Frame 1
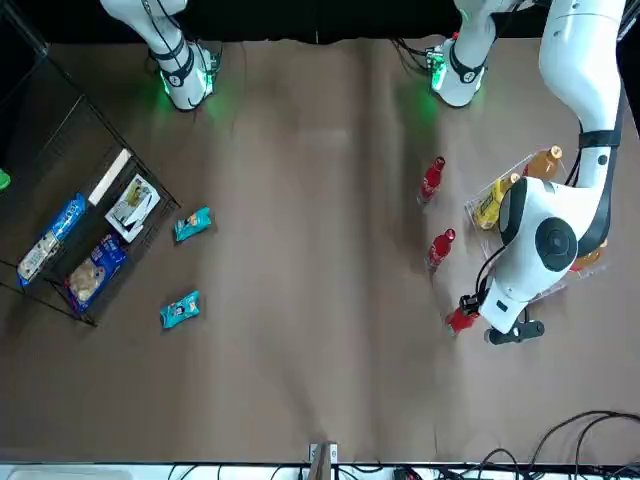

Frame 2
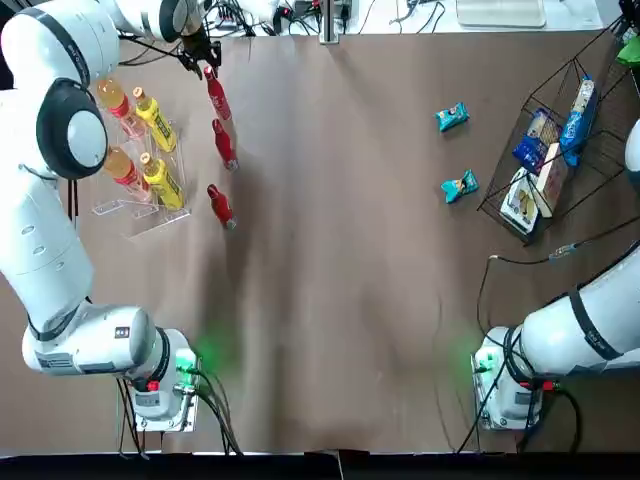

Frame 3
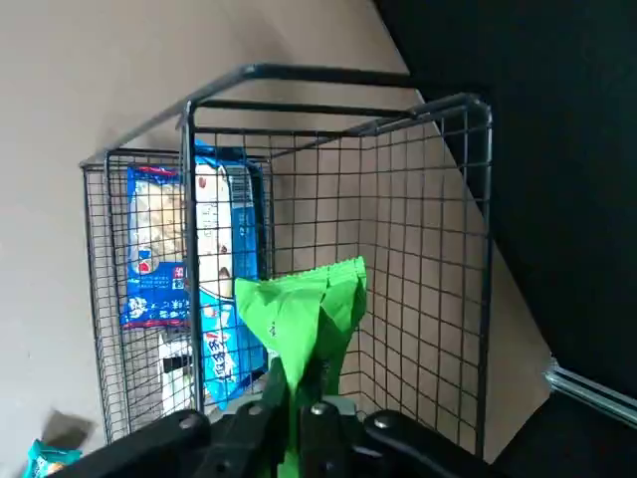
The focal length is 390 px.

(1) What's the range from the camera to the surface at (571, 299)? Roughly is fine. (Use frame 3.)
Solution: About 679 mm
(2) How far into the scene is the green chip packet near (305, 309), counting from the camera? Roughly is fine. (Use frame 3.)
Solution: About 145 mm
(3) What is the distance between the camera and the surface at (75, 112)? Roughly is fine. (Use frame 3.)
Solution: About 452 mm
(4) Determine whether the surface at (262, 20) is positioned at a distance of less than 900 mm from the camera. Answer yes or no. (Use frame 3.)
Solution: Yes
